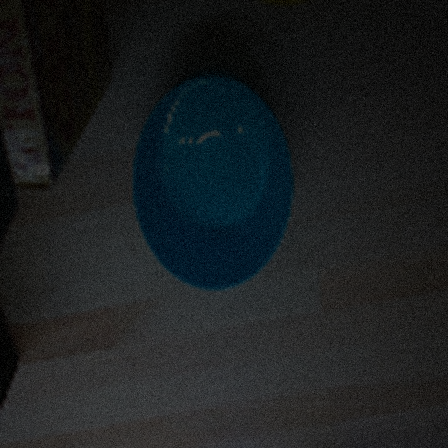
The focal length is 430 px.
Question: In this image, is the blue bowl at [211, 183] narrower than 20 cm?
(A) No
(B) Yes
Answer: B

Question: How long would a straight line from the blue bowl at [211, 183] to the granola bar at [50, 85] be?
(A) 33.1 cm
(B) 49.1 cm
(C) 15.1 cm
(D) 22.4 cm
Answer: C

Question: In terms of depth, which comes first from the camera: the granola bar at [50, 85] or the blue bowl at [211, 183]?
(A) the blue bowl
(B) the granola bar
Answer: B

